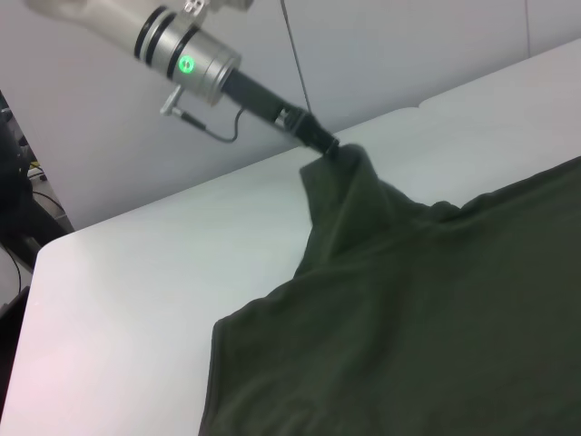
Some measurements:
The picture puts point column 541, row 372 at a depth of 358 mm.
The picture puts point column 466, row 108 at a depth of 795 mm.
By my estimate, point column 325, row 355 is 421 mm from the camera.
